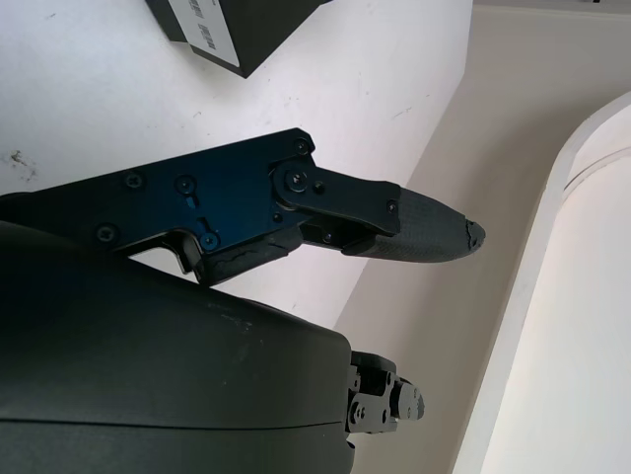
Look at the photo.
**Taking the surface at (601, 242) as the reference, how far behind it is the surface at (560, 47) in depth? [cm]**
15.0

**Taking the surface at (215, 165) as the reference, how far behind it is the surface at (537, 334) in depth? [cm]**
59.1

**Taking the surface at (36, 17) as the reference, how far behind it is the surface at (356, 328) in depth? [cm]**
56.3

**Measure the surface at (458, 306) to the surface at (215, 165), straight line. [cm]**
70.0

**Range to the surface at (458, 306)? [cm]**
71.3

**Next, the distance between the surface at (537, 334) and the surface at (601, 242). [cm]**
22.0

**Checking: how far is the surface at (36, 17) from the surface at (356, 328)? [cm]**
64.9

